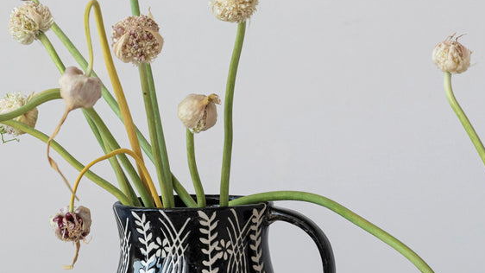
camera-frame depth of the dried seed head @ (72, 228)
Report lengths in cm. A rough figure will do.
105
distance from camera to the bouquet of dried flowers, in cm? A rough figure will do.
106
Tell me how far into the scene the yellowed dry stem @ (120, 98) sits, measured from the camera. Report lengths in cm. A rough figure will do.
112
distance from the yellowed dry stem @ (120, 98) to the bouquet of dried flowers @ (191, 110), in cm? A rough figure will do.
8
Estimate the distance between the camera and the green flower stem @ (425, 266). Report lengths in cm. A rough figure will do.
110
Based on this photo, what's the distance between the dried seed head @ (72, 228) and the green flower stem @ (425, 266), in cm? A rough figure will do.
26
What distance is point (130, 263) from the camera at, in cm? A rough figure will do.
115
